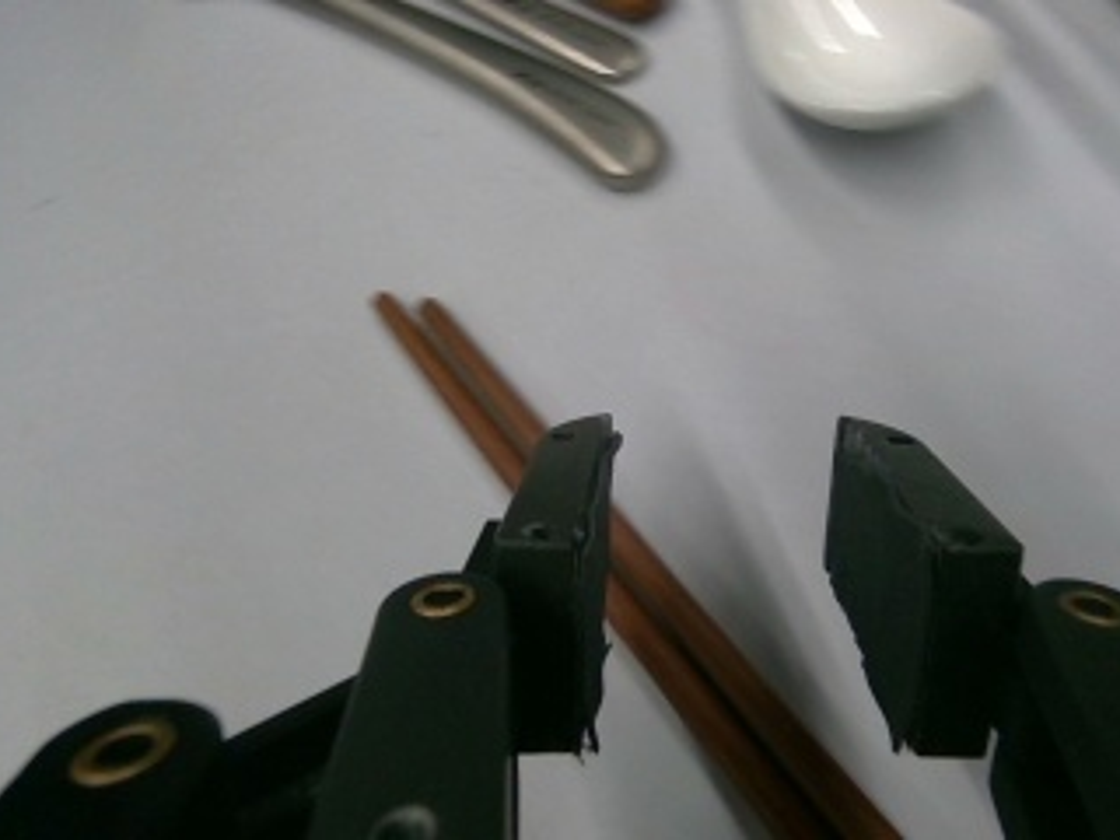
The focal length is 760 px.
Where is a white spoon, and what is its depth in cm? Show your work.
Position in the image: (873, 61)
Edge pixels: (757, 64), (999, 64)
Span in the image = 999 - 757 = 242 px
Real span ~ 4.5 cm
Distance from the camera = focal length * real span / span in the image = 760 * 4.5 / 242 = 14.1 cm
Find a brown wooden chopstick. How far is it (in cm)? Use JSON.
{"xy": [754, 771], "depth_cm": 11.2}
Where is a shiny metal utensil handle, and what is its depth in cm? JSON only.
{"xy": [607, 134], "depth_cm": 15.9}
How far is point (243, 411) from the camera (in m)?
0.144
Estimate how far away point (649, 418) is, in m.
0.137
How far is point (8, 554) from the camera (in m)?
0.136
